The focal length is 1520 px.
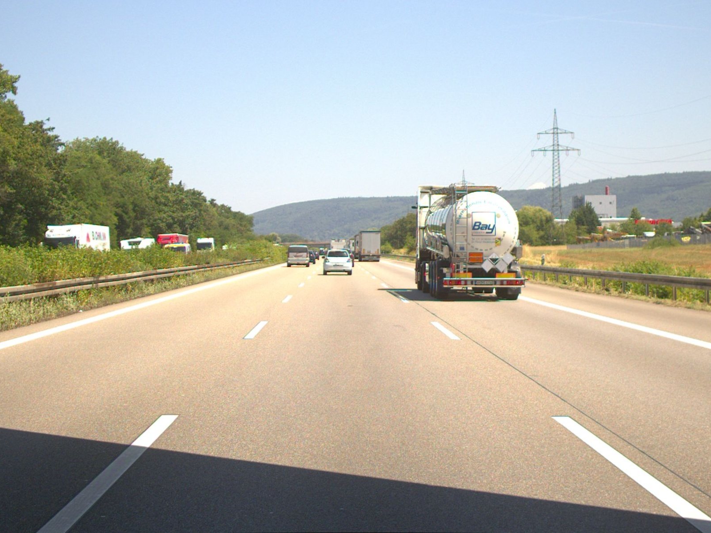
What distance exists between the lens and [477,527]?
8.26m

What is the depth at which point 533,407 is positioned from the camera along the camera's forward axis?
47.7 ft

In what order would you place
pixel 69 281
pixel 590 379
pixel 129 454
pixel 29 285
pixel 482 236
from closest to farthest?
pixel 129 454 < pixel 590 379 < pixel 29 285 < pixel 69 281 < pixel 482 236

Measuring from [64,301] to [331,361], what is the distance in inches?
605

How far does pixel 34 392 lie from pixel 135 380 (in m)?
1.66

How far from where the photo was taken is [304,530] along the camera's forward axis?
27.0 feet

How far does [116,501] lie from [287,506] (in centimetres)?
103

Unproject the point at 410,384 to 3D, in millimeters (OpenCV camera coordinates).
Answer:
(610, 1302, 16876)

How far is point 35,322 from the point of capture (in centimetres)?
2910

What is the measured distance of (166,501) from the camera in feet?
30.0

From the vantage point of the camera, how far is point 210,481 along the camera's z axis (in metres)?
9.78

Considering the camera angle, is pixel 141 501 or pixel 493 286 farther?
pixel 493 286

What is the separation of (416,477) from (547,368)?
9.36m

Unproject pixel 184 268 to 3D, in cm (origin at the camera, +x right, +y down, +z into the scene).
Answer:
(-679, 7, 6050)

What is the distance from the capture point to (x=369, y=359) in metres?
20.5

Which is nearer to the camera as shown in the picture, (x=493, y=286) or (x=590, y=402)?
(x=590, y=402)

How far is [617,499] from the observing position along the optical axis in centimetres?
920

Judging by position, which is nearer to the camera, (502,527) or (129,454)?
(502,527)

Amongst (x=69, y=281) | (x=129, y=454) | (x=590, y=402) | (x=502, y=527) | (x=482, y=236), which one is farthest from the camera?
(x=482, y=236)

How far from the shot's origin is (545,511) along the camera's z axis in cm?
889

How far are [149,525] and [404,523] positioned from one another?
1.40 meters

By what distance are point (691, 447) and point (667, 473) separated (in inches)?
55.5

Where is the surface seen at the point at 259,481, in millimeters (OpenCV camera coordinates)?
(-620, 1375, 9811)
